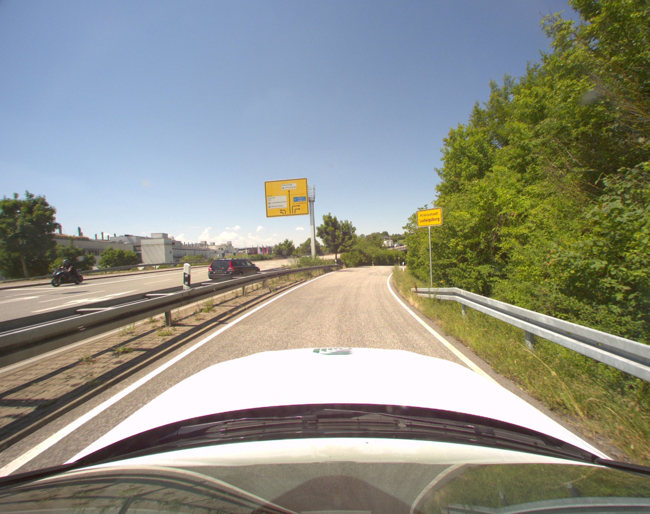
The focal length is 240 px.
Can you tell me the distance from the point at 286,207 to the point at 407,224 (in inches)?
472

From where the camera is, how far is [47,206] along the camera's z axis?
76.5 feet

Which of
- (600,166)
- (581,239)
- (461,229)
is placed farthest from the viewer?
(461,229)

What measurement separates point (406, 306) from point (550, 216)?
4.22m

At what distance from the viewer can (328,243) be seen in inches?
1308

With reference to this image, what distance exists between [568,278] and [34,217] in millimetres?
35558

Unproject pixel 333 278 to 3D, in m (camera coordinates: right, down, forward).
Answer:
(0.30, 1.58, 16.94)

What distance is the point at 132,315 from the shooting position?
3785 millimetres

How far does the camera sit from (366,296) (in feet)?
31.1

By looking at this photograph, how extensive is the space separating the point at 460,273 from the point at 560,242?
3804 mm

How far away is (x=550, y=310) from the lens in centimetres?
487

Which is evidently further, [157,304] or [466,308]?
[466,308]

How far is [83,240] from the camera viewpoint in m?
77.7

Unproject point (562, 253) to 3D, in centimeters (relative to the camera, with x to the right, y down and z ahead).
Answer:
(370, -3, 387)

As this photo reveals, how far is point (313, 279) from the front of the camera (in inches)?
626

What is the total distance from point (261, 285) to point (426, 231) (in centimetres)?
837

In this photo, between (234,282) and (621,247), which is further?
(234,282)

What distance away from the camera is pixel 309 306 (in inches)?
296

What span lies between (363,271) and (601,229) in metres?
22.7

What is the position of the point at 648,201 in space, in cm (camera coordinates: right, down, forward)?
(416, -70, 318)

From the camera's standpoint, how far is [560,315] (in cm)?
438

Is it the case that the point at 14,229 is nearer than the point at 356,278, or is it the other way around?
the point at 356,278

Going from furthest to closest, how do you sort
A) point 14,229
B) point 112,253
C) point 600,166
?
point 112,253
point 14,229
point 600,166
